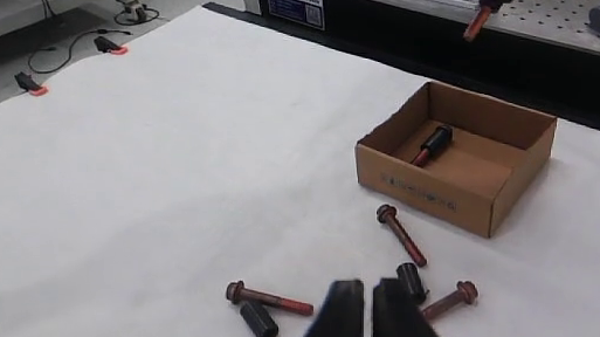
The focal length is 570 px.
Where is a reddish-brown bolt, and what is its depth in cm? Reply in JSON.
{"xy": [236, 293], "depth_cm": 47.5}
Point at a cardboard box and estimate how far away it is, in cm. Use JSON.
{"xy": [487, 131], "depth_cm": 62.2}
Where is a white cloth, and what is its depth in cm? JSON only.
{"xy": [183, 166], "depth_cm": 61.9}
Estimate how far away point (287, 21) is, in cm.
94.2
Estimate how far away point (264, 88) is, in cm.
73.0
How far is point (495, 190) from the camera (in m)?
0.56
